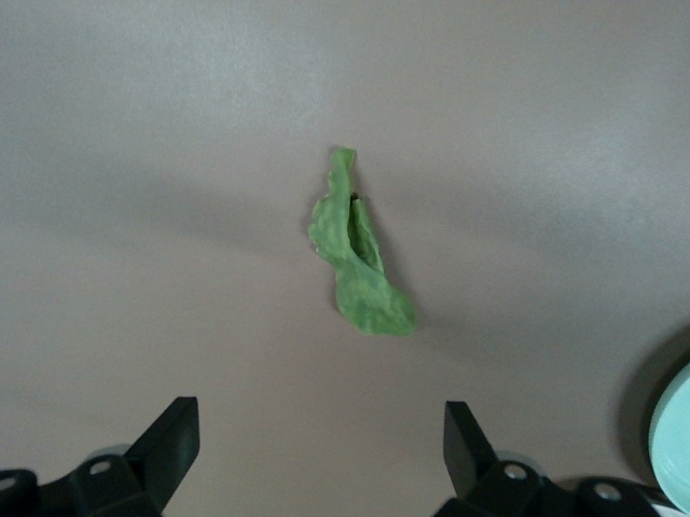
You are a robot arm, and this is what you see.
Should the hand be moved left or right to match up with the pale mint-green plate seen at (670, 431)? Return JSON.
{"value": "right"}
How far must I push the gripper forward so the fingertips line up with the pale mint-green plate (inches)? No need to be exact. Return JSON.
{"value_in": 7}
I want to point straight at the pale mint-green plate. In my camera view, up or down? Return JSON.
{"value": "down"}
